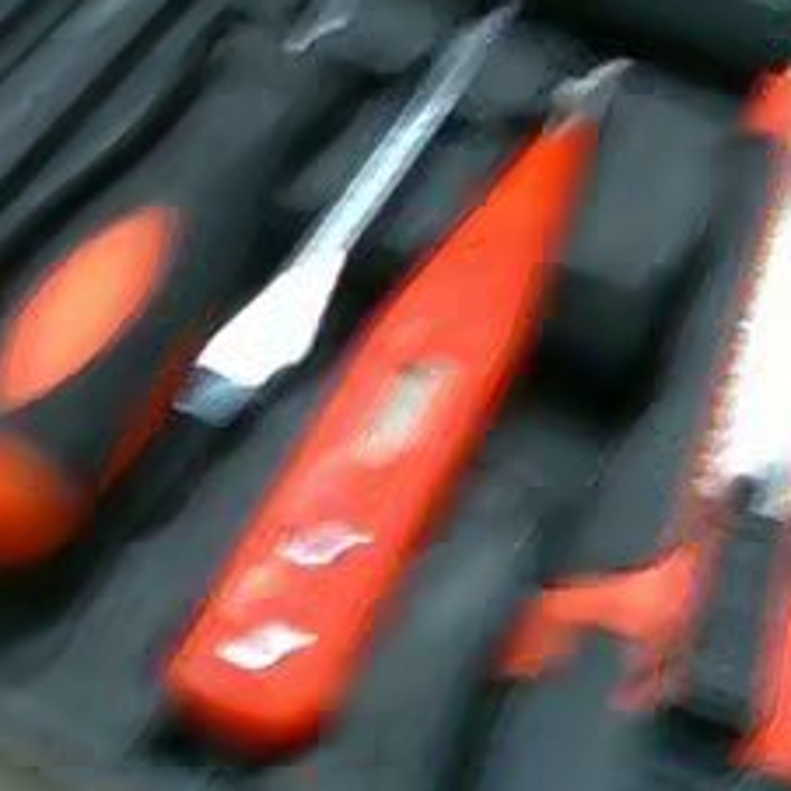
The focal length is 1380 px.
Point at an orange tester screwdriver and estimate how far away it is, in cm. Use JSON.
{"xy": [260, 673], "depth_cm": 15.4}
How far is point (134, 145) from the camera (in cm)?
19.9
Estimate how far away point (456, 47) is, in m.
0.22
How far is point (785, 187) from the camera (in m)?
0.21
